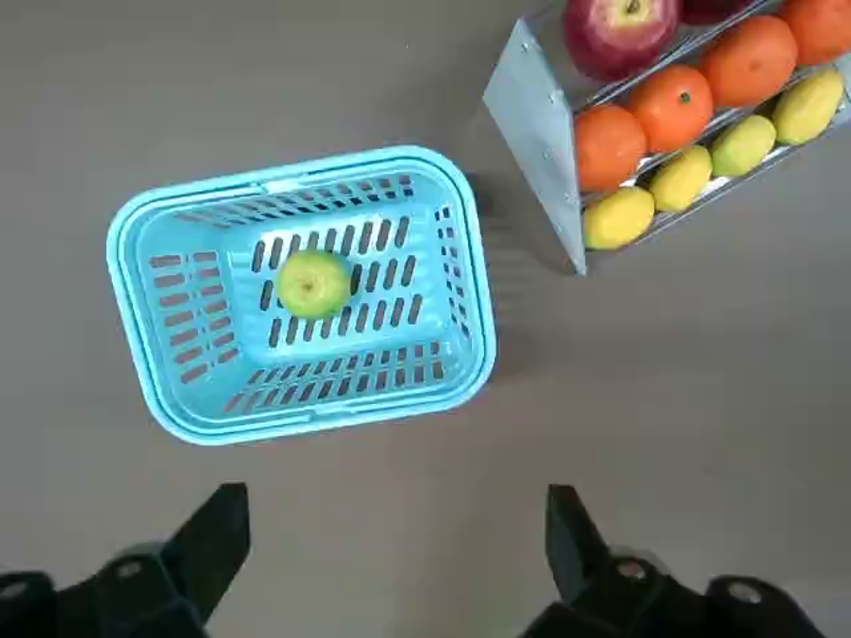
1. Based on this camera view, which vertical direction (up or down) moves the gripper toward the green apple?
up
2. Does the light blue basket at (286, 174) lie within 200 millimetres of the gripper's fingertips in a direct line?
nope
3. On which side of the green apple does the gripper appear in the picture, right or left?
right
